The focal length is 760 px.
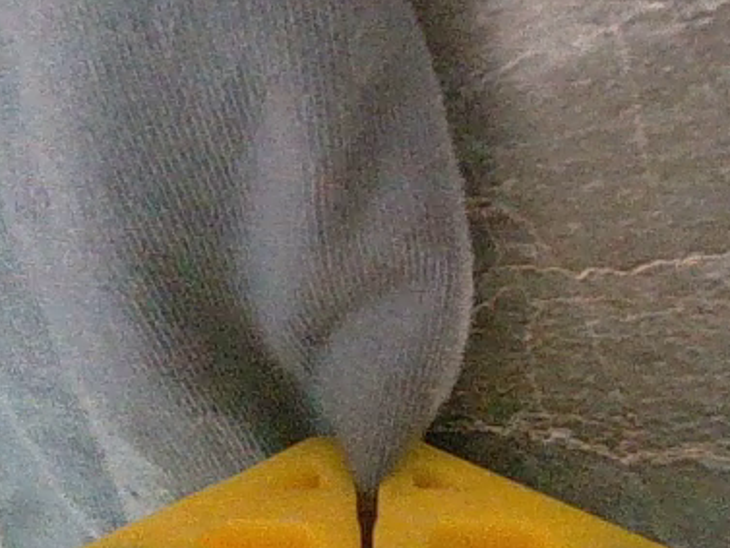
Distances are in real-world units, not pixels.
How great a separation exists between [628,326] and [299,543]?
3.9cm

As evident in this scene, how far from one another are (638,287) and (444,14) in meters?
0.033

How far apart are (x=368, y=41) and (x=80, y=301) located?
52mm

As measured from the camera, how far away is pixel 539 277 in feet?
0.268

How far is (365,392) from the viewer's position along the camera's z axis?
0.285 ft

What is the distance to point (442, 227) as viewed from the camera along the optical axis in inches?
3.13

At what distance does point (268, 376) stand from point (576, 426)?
0.126ft

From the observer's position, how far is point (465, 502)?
0.252 feet

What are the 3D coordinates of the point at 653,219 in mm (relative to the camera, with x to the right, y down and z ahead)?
(27, -5, 71)

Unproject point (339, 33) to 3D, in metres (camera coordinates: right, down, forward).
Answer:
(-0.002, -0.023, 0.071)

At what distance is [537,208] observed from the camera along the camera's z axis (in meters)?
0.077

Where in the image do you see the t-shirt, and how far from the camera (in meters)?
(95, 121), 0.083 meters

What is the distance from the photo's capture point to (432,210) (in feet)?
0.259

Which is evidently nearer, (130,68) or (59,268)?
(130,68)

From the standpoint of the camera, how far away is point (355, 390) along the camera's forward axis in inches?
3.45

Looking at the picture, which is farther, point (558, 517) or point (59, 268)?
point (59, 268)

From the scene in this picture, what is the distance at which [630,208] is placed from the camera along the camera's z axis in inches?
2.84
